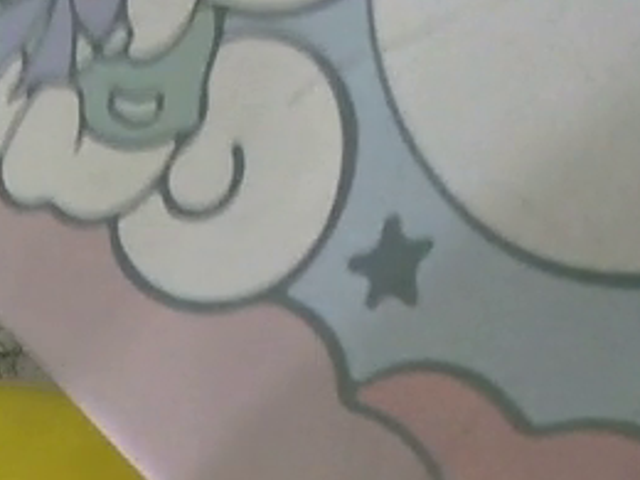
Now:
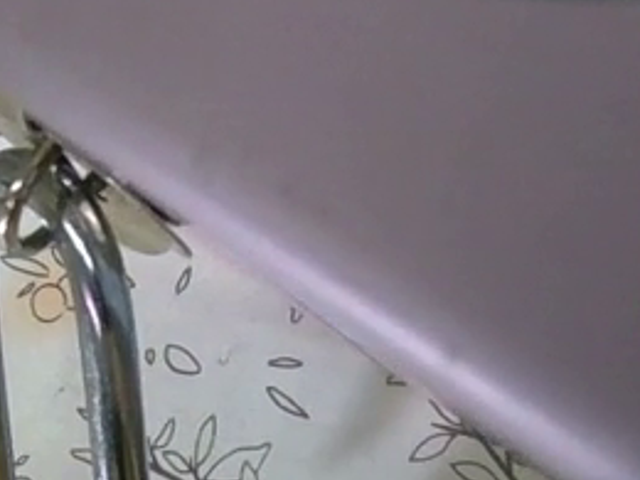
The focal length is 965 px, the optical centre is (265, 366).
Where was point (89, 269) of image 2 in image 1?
moved
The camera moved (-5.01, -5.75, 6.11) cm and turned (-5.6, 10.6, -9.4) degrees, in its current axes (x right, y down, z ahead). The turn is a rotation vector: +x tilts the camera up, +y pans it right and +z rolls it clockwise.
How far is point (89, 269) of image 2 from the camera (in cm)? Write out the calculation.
Match in image 1: it moved, so can't triangulate
Estimated depth ≈ 7.3 cm
